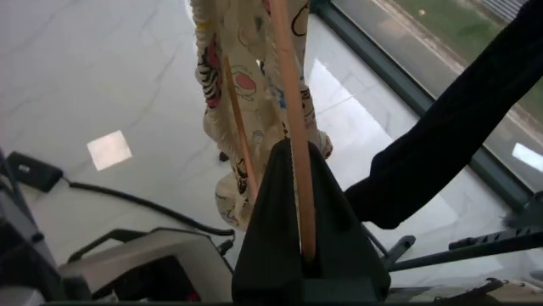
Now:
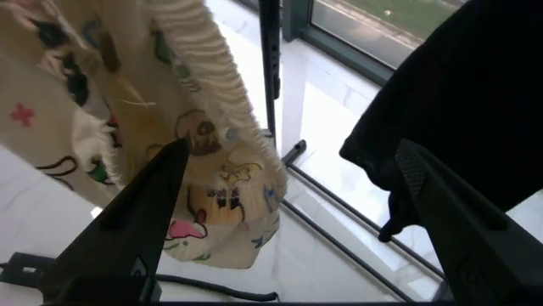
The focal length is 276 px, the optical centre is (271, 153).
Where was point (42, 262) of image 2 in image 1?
[36, 163]
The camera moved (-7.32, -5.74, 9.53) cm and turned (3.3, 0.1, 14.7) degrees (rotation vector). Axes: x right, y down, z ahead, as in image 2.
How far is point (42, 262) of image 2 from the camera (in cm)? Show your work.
In image 1: (36, 163)
Lens distortion: too large to triangulate
Estimated depth ≈ 104.5 cm
